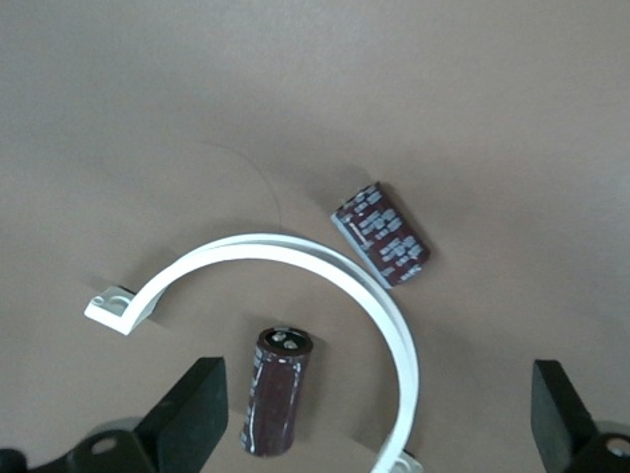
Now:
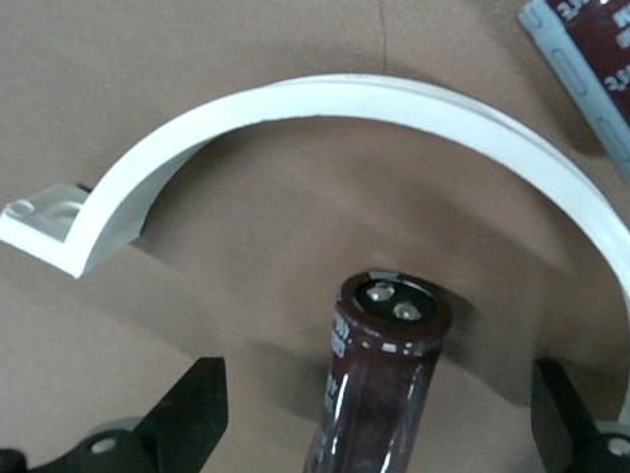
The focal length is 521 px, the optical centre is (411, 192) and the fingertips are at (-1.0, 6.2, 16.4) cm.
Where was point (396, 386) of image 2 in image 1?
[286, 380]
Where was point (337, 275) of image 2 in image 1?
[258, 329]
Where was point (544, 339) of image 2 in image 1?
[360, 357]
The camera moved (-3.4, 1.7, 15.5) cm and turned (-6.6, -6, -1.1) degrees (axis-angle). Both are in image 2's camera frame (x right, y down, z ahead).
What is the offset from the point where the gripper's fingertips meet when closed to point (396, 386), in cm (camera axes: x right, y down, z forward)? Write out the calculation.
In image 1: (286, 380)
Lens distortion: small
Without the rotation = (286, 380) rotated by (6.6, 6, 1.1) degrees = (343, 310)
Shift in y = 310 - 386 = -76 px
Pixels from centre = 310 - 192 = 118 px
Depth = (focal length * move down - pixels from centre * move ahead) / shift = (521 * 1.7 - 118 * 15.5) / (-76) = (885.7 - 1829) / (-76) = -943.3 / (-76) = 12.4 cm
Right of the camera = (x - centre x) * depth / focal length = (396 - 411) * 12.4 / 521 = -0.4 cm
Down from the camera = (y - centre y) * depth / focal length = (386 - 192) * 12.4 / 521 = 4.6 cm
Offset = (right, down, depth) - fingertips = (-0.4, 4.6, 12.4) - (-1.0, 6.2, 16.4) = (0.6, -1.6, -4.0) cm
Would the fingertips close on that exact spot? no
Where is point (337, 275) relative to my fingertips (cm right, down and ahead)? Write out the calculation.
In image 1: (258, 329)
Lens distortion: small
Without the rotation = (258, 329) rotated by (6.6, 6, 1.1) degrees = (317, 262)
Shift in x = 317 - 337 = -20 px
Pixels from centre = 317 - 411 = -94 px
Depth = (focal length * move right - pixels from centre * move ahead) / shift = (521 * (-3.4) - (-94) * 15.5) / (-20) = (-1771.4 - (-1457)) / (-20) = -314.4 / (-20) = 15.7 cm
Right of the camera = (x - centre x) * depth / focal length = (337 - 411) * 15.7 / 521 = -2.2 cm
Down from the camera = (y - centre y) * depth / focal length = (275 - 192) * 15.7 / 521 = 2.5 cm
Offset = (right, down, depth) - fingertips = (-2.2, 2.5, 15.7) - (-1.0, 6.2, 16.4) = (-1.2, -3.7, -0.7) cm
Would the fingertips close on that exact spot? no
